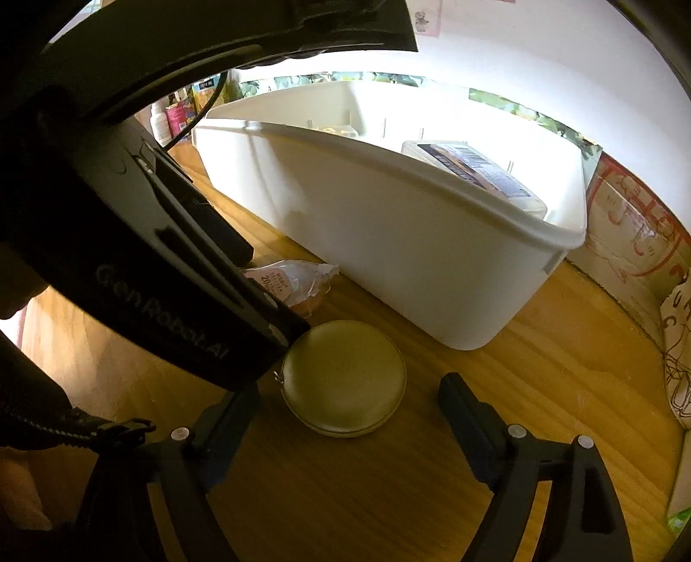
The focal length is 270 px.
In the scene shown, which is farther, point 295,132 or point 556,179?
point 556,179

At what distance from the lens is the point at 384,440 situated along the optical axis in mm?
103

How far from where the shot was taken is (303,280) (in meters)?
0.129

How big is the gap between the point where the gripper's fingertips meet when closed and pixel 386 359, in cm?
2.8

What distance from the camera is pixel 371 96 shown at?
0.908 ft

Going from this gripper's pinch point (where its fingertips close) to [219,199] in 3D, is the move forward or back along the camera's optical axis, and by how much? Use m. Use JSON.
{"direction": "forward", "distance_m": 0.095}

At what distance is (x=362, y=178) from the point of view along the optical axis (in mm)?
91

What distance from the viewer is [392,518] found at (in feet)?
0.266

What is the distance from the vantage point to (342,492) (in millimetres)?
89

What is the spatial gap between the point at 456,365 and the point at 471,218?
79mm

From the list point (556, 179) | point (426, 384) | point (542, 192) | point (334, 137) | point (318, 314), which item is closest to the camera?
point (334, 137)

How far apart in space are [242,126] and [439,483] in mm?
208

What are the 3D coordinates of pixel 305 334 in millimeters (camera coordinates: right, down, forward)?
(-20, 13, 118)

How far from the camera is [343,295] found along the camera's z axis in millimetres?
149

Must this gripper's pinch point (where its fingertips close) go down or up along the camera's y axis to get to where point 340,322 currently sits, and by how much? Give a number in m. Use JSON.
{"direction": "up", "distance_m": 0.028}

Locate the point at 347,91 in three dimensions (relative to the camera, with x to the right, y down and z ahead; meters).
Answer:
(-0.003, -0.295, 0.283)

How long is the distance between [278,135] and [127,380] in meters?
0.160

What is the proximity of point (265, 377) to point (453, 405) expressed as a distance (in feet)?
0.279

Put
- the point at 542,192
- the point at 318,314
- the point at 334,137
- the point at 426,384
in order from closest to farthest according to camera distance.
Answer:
the point at 334,137, the point at 426,384, the point at 318,314, the point at 542,192

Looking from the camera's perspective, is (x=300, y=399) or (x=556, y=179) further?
(x=556, y=179)

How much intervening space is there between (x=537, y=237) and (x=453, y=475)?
97 millimetres

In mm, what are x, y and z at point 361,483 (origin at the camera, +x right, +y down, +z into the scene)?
(5, 73, 91)

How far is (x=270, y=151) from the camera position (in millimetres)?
119

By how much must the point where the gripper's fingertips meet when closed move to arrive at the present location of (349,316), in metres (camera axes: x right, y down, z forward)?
(-0.001, -0.030, 0.011)

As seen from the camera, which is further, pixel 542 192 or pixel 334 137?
pixel 542 192

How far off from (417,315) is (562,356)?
10.1 centimetres

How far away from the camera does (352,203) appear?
0.106 metres
